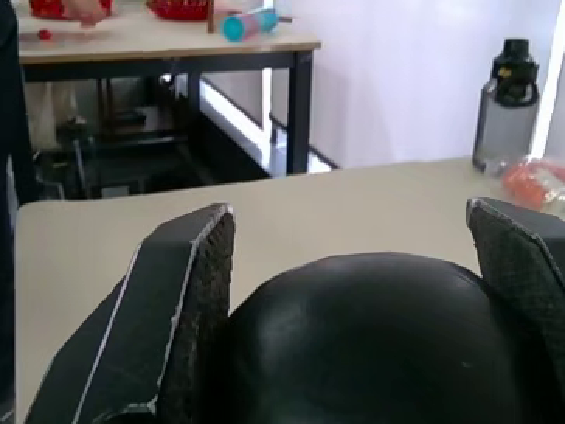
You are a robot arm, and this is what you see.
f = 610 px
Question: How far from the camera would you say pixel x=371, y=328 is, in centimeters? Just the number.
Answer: 7.0

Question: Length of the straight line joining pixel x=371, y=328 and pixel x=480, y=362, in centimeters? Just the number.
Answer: 1.2

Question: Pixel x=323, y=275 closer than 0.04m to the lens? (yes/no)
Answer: No.

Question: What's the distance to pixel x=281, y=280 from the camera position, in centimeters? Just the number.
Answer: 8.2

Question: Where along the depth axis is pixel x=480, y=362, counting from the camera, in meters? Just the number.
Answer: 0.067

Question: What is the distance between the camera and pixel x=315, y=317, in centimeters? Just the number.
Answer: 7.2

